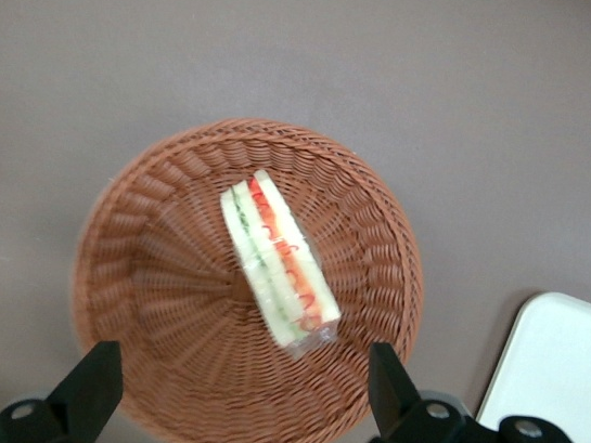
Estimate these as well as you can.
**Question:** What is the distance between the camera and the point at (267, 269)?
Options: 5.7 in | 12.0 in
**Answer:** 12.0 in

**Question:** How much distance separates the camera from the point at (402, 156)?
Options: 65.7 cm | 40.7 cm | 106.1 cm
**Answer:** 40.7 cm

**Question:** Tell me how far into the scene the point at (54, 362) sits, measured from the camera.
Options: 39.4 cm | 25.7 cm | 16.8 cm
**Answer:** 39.4 cm

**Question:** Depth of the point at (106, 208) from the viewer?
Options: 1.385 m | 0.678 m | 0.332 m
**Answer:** 0.332 m

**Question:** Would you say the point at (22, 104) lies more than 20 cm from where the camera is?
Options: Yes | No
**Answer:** Yes

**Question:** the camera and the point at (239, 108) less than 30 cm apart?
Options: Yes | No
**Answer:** No

